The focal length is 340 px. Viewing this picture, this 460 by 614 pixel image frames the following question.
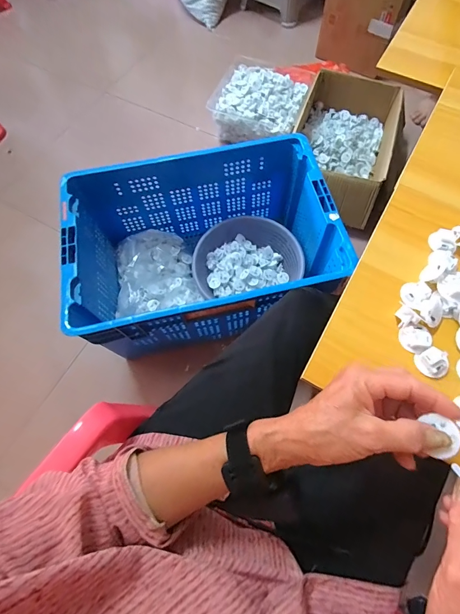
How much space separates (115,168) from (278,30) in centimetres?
132.9

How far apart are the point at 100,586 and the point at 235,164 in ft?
2.628

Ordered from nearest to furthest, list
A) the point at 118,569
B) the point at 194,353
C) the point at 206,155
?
the point at 118,569 → the point at 206,155 → the point at 194,353

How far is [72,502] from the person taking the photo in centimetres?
29.2

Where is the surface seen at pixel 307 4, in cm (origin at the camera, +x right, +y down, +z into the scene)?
(36.6, -143.6, 148.2)

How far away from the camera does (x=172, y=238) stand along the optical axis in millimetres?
986

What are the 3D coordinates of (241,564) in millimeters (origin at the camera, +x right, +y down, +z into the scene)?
(12, 247, 341)

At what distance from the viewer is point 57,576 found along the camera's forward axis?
0.763ft

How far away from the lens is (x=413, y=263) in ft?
1.272

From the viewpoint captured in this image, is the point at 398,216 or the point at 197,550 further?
the point at 398,216

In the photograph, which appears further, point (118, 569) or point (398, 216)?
point (398, 216)

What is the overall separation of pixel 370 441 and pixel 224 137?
3.745 ft

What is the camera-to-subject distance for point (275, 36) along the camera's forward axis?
1.521 metres

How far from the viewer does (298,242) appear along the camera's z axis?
0.901 m

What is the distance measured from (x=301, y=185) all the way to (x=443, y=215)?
456 millimetres

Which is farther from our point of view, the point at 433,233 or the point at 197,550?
the point at 433,233

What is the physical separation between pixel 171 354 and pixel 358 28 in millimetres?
1343

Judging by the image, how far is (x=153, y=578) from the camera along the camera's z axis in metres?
0.299

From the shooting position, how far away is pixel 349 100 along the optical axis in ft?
3.823

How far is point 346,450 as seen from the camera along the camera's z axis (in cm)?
26.2

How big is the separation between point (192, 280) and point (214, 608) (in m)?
0.713

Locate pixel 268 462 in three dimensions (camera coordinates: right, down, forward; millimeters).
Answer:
(33, 130, 291)

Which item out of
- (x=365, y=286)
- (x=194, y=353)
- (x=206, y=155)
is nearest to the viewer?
(x=365, y=286)
